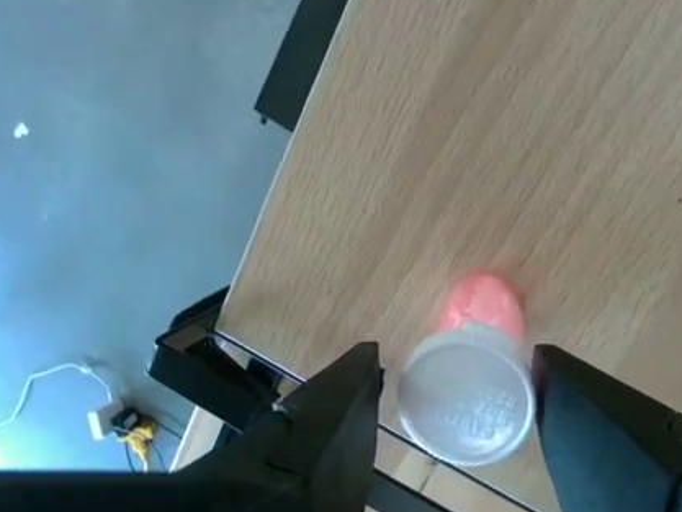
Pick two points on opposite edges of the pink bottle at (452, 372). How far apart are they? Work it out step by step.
True size ≈ 2.5 cm
Endpoints: (401, 377), (528, 365)
Size in the image = √((528 − 401)² + (377 − 365)²) = 128 px
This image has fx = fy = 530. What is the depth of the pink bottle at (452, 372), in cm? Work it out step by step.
Distance = focal length × true size / size in the image = 530 × 2.5 / 128 = 10.4 cm
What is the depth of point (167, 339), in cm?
15.2
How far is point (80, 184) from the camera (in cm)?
126.1
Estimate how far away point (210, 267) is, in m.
1.241
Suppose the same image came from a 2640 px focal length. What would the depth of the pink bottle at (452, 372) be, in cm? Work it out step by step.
Distance = focal length × true size / size in the image = 2640 × 2.5 / 128 = 51.6 cm
